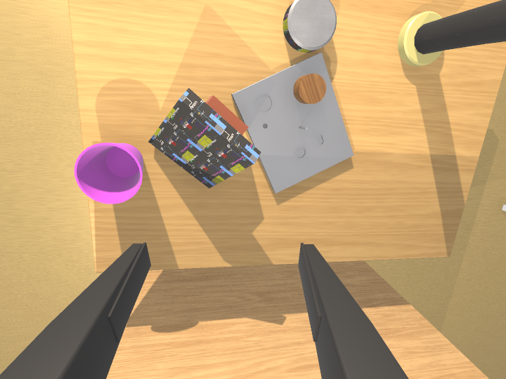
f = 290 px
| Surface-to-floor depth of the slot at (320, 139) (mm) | 4 |
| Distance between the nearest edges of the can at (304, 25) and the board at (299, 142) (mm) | 7 |
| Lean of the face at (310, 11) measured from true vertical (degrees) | 90 |
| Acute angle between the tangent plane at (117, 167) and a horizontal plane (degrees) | 0 |
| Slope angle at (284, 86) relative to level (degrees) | 0 |
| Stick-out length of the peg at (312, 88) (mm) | 30 |
